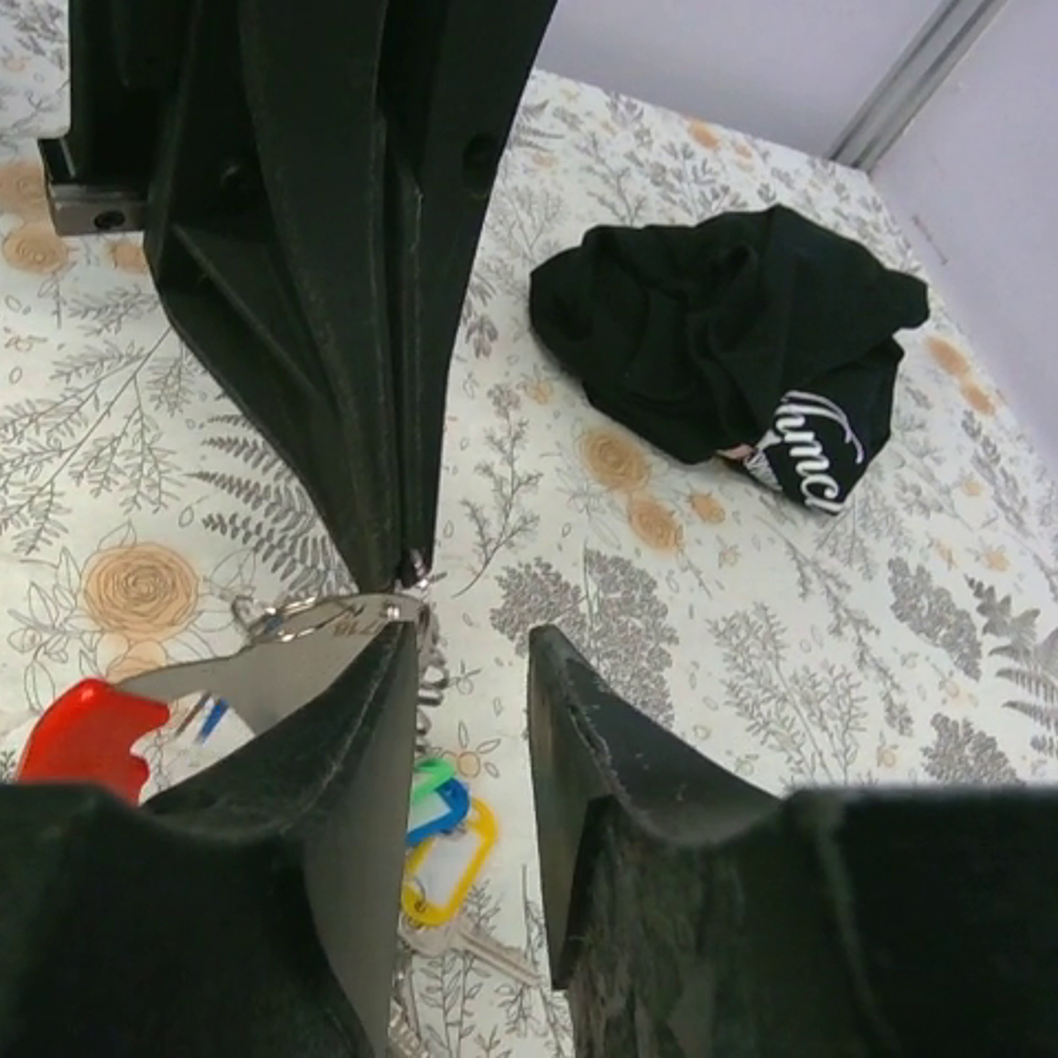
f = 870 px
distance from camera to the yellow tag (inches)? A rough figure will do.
12
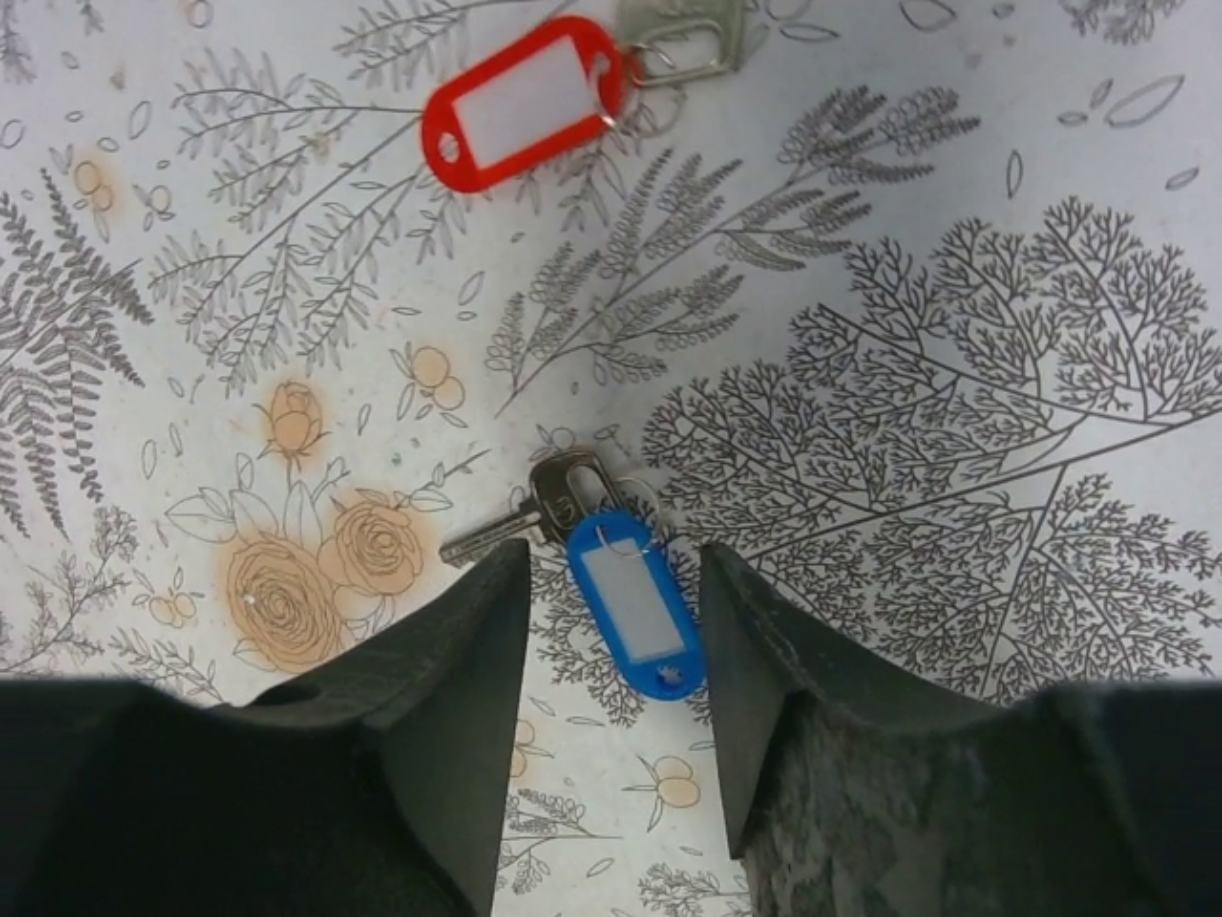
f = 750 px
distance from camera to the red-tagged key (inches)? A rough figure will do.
6
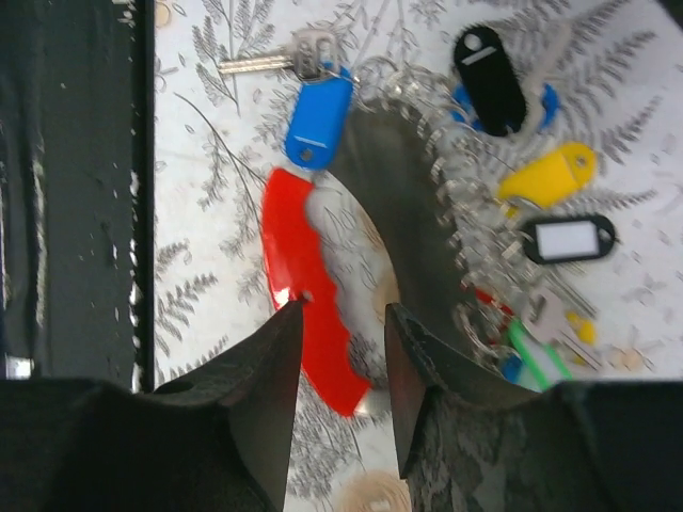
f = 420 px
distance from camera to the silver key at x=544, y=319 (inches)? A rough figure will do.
8
